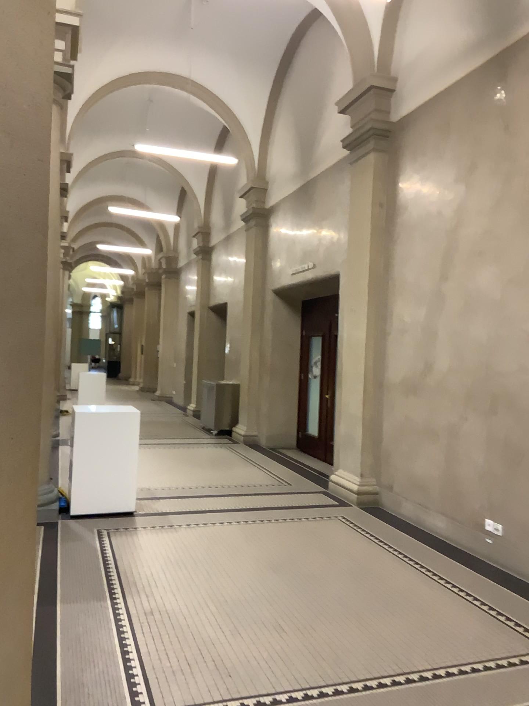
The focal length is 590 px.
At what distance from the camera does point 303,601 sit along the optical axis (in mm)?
3852

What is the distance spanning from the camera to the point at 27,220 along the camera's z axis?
1557 mm

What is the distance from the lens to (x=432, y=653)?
10.6 feet

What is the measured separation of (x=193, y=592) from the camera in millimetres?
3891

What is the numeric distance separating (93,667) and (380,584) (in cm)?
208

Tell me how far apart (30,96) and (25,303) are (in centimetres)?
55

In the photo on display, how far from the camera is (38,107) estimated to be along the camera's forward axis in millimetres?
1611

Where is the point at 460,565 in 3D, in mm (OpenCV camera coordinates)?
(1574, 1760, 4727)

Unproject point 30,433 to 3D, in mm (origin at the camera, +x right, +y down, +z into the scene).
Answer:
(-623, 234, 1578)

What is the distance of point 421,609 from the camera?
380 centimetres

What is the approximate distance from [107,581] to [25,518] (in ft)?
9.08

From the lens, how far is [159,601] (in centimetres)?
373

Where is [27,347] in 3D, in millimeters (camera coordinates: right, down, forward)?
(-625, 6, 1564)

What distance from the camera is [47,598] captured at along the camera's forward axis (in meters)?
3.70

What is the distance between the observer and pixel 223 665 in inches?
120
